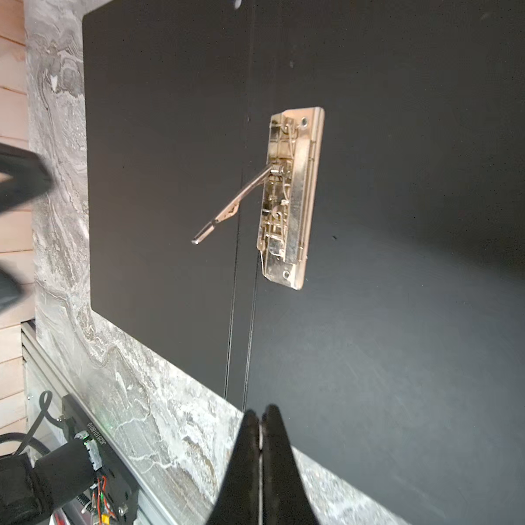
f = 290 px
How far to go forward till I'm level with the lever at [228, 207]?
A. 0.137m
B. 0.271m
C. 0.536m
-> A.
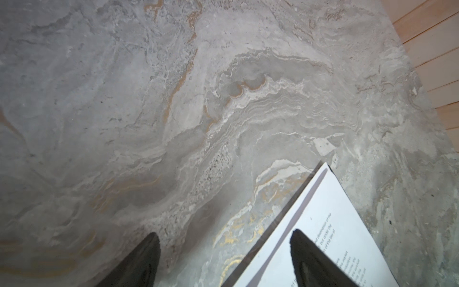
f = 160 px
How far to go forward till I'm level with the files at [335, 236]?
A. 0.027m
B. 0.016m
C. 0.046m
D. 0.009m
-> C.
